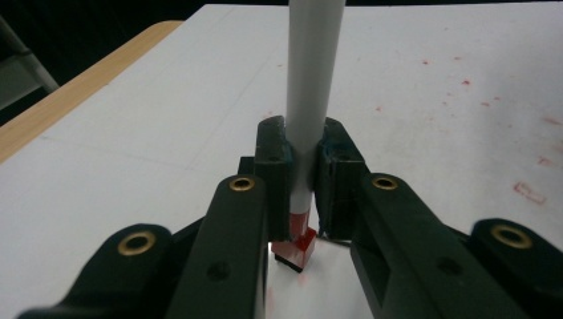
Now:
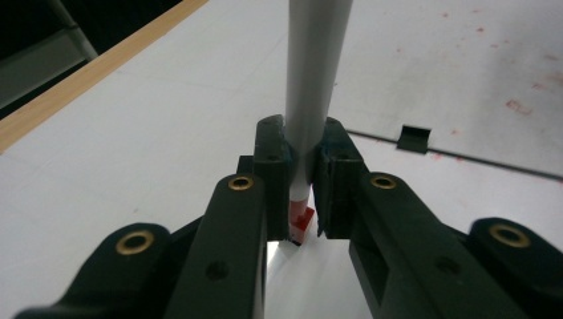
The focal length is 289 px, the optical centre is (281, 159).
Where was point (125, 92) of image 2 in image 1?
[50, 168]
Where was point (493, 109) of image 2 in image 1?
[499, 196]
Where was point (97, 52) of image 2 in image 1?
[56, 80]
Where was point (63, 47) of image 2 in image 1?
[14, 74]
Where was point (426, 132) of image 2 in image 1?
hidden
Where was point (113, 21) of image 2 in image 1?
[73, 45]
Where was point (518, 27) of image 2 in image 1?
[506, 79]
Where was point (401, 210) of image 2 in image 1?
on the gripper
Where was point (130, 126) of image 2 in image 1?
[49, 224]
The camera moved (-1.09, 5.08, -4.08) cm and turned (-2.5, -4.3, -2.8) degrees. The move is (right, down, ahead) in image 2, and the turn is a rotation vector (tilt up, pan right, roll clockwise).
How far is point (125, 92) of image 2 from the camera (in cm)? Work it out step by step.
Match in image 1: (50, 168)
Lens distortion: small
Without the rotation = (50, 168) rotated by (2.5, 4.3, 2.8) degrees = (84, 145)
Shift in y = 145 − 92 = 53 px
Pixels from centre = 145 − 159 = -14 px
Depth = (focal length × move down − pixels from centre × move ahead) ÷ shift = (289 × 5.08 − (-14) × (-4.08)) ÷ 53 = (1468.12 − 57.12) ÷ 53 = 1411 ÷ 53 = 26.6 cm
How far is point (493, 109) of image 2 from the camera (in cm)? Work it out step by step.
Match in image 1: (499, 196)
Lens distortion: small
Without the rotation = (499, 196) rotated by (2.5, 4.3, 2.8) degrees = (532, 197)
Shift in y = 197 − 109 = 88 px
Pixels from centre = 197 − 159 = 38 px
Depth = (focal length × move down − pixels from centre × move ahead) ÷ shift = (289 × 5.08 − 38 × (-4.08)) ÷ 88 = (1468.12 − (-155.04)) ÷ 88 = 1623.16 ÷ 88 = 18.4 cm
